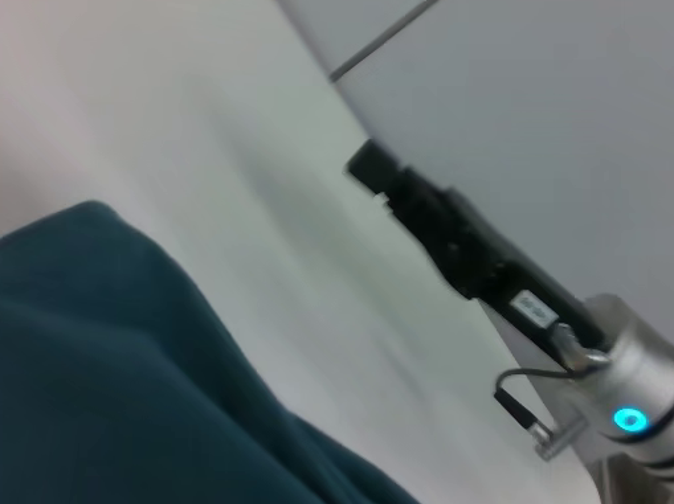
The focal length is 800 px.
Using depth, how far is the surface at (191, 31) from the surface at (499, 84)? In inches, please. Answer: 8.7 inches.
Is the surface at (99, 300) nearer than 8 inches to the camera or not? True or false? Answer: False.
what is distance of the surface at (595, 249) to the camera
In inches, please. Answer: 23.7 inches.
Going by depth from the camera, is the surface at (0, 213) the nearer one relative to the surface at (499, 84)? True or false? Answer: True.
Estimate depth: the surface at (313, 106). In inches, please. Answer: 23.6 inches.
